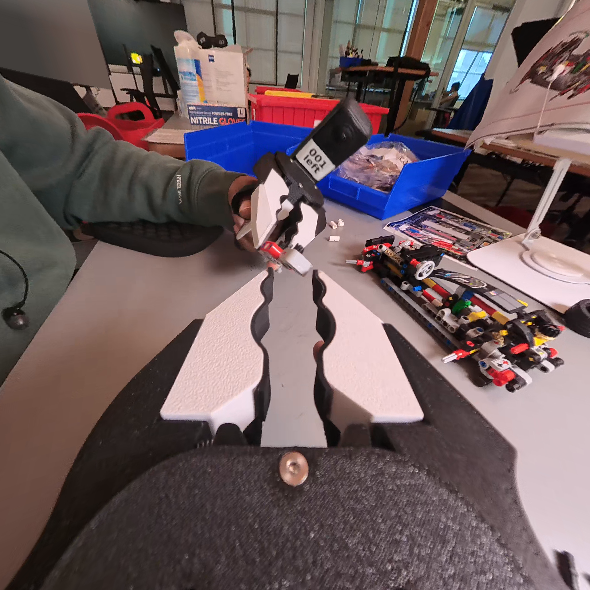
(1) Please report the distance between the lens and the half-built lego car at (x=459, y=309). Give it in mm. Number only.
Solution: 259
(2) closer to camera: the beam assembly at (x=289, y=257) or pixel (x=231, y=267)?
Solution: beam assembly at (x=289, y=257)
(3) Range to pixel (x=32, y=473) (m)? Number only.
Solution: 0.152
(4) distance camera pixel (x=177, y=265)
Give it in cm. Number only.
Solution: 32.3
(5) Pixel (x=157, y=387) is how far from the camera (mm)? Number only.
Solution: 69
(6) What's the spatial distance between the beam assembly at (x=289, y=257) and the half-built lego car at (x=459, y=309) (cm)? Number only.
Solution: 21.5
